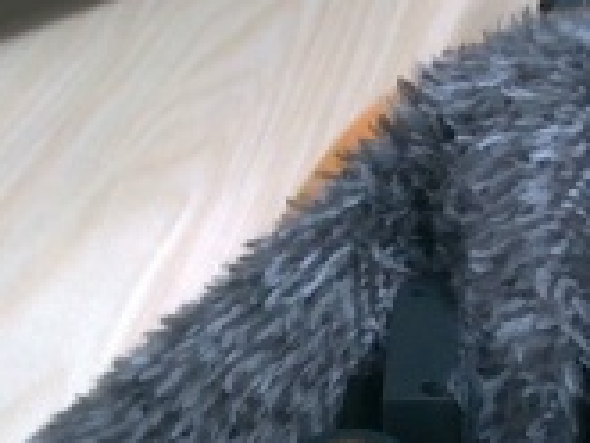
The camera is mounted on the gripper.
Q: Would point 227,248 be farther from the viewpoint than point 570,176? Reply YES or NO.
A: YES
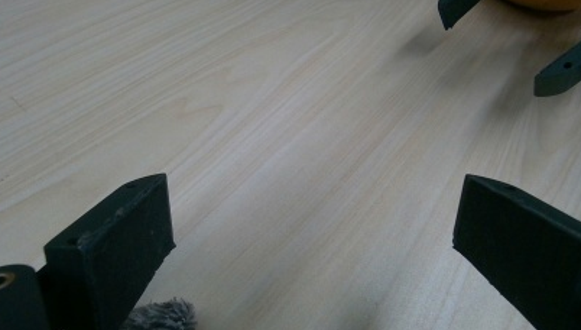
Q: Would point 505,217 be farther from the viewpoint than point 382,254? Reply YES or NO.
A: NO
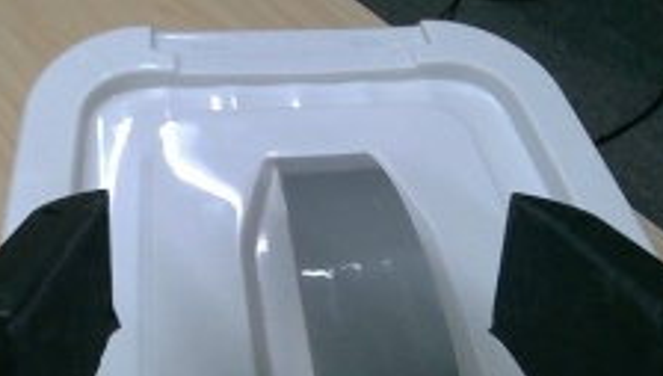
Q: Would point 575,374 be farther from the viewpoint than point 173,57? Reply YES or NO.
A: NO
